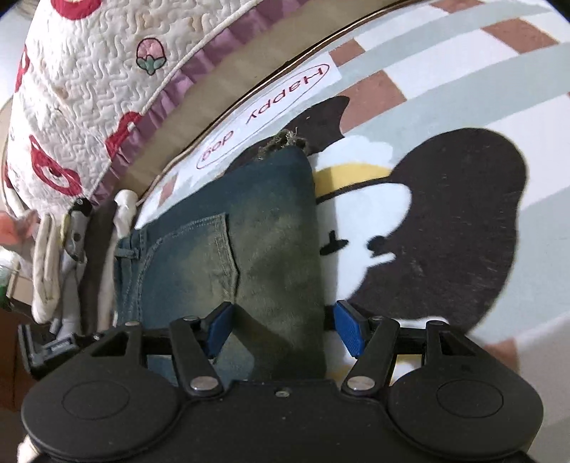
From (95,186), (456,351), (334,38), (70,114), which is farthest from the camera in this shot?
(95,186)

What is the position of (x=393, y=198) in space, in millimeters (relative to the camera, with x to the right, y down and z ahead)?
(76, -34, 170)

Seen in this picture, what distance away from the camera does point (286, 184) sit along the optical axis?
18.7 centimetres

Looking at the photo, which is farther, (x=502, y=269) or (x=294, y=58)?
(x=294, y=58)

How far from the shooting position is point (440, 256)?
5.27 inches

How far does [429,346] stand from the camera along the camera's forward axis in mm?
73

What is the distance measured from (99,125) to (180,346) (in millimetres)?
615

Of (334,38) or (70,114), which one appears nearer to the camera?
(334,38)

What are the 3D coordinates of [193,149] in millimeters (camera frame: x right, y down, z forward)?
(-182, -207, 505)

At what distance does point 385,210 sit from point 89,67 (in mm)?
583

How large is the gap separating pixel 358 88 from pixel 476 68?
129mm

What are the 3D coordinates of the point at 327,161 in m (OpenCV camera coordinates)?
(0.041, -0.078, 0.227)

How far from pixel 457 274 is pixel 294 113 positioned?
266 millimetres

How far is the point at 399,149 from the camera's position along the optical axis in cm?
18.0

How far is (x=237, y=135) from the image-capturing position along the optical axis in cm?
38.2

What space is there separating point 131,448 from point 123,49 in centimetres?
55.6

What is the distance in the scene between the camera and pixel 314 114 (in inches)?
10.69

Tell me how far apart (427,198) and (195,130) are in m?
0.51

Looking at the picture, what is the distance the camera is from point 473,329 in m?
0.11

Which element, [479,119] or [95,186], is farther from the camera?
[95,186]

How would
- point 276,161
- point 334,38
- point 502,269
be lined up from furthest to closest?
point 334,38
point 276,161
point 502,269

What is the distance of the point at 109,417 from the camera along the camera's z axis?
0.04m

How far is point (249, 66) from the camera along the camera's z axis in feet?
1.28
